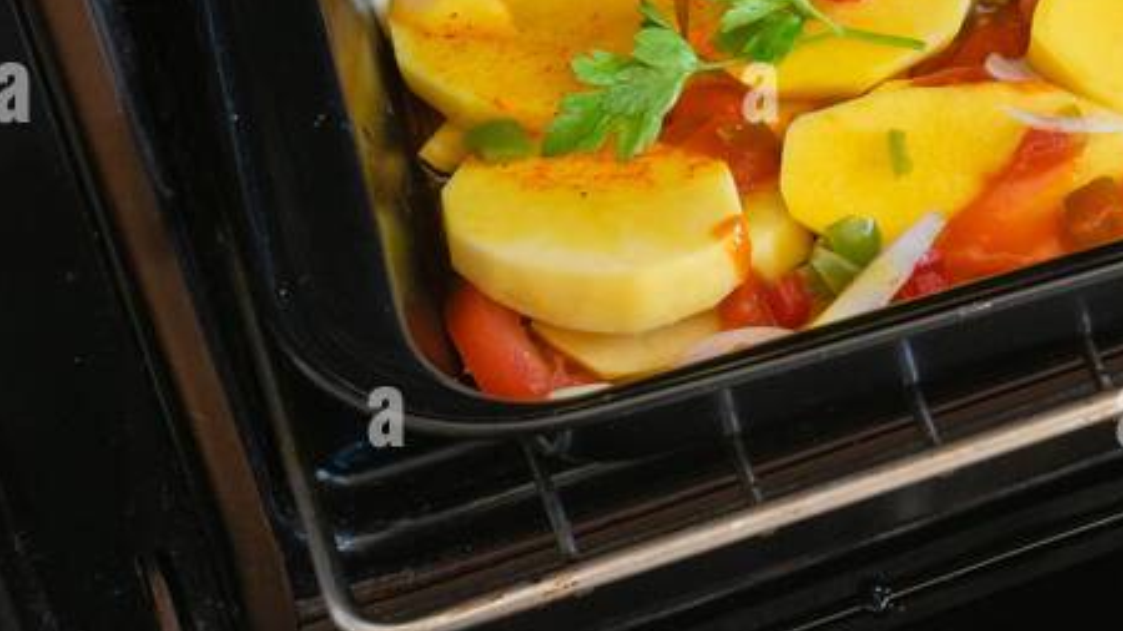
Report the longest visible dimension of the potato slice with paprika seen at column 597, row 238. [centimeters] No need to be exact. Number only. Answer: 5
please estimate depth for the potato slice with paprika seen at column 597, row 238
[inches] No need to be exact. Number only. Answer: 30
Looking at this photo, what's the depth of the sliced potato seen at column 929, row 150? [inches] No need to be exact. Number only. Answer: 31
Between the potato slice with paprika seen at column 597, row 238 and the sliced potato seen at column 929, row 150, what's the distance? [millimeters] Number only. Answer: 60
